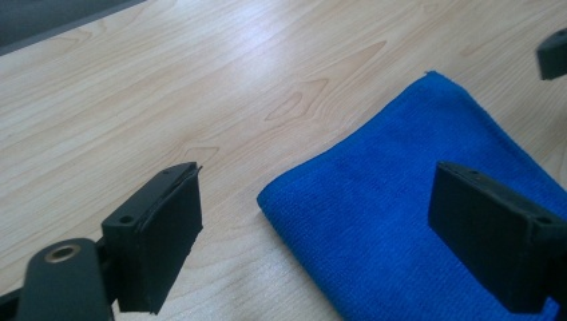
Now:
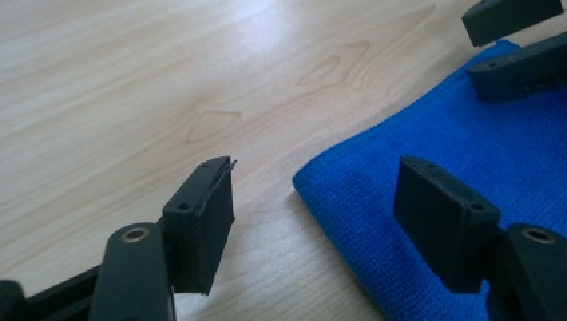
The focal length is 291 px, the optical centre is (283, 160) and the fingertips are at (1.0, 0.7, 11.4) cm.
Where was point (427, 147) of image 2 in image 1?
[370, 166]
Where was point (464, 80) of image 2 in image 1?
[402, 107]
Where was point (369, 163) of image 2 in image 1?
[316, 183]
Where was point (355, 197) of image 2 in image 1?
[301, 211]
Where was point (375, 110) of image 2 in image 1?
[331, 137]
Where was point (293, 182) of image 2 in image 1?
[257, 202]
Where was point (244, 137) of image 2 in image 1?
[222, 167]
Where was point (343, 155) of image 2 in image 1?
[293, 179]
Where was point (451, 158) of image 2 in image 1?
[391, 173]
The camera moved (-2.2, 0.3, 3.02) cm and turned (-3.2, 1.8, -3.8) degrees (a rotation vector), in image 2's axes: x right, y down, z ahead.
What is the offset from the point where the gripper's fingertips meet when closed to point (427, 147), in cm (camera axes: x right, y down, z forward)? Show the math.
Match in image 1: (370, 166)
Lens distortion: small
Corrected for the turn = (370, 166) rotated by (3.2, -1.8, 3.8) degrees = (360, 155)
Parallax in x = 360 - 427 = -67 px
Pixels from centre = 360 - 283 = 77 px
Depth = (focal length · move right - pixels from centre · move ahead) / parallax = (291 · (-2.2) - 77 · 3.02) / (-67) = (-640.2 - 232.54) / (-67) = -872.74 / (-67) = 13.0 cm
Right of the camera = (x - centre x) · depth / focal length = (427 - 283) · 13.0 / 291 = 6.4 cm
Down from the camera = (y - centre y) · depth / focal length = (147 - 160) · 13.0 / 291 = -0.6 cm
From the fingertips = (right, down, depth) - fingertips = (6.4, -0.6, 13.0) - (1.0, 0.7, 11.4) = (5.4, -1.3, 1.6) cm
Would closing now pinch that exact spot? no
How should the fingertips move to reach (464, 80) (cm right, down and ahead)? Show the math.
Match in image 1: (402, 107)
Lens distortion: small
Corrected for the turn = (402, 107) rotated by (3.2, -1.8, 3.8) degrees = (396, 99)
Parallax in x = 396 - 464 = -68 px
Pixels from centre = 396 - 283 = 113 px
Depth = (focal length · move right - pixels from centre · move ahead) / parallax = (291 · (-2.2) - 113 · 3.02) / (-68) = (-640.2 - 341.26) / (-68) = -981.46 / (-68) = 14.4 cm
Right of the camera = (x - centre x) · depth / focal length = (464 - 283) · 14.4 / 291 = 9.0 cm
Down from the camera = (y - centre y) · depth / focal length = (80 - 160) · 14.4 / 291 = -4.0 cm
From the fingertips = (right, down, depth) - fingertips = (9.0, -4.0, 14.4) - (1.0, 0.7, 11.4) = (8.0, -4.7, 3.0) cm
Would closing now pinch that exact spot? no
